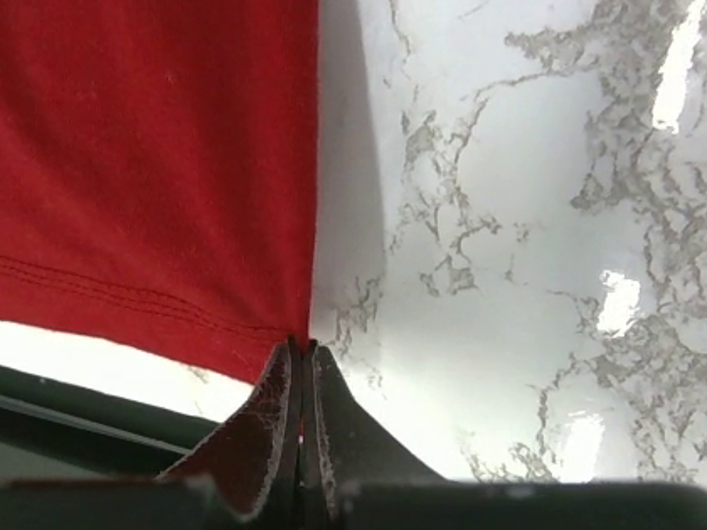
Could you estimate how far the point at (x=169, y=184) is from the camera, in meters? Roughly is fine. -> Around 0.16 m.
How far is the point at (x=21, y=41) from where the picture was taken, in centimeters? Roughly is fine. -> It's about 16 cm away.
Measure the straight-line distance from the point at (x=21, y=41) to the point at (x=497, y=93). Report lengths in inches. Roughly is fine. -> It's about 5 in.
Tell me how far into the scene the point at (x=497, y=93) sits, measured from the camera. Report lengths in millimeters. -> Close to 130 mm.
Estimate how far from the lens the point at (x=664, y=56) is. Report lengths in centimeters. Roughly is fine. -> Estimated at 12 cm.
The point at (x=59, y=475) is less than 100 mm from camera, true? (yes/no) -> no
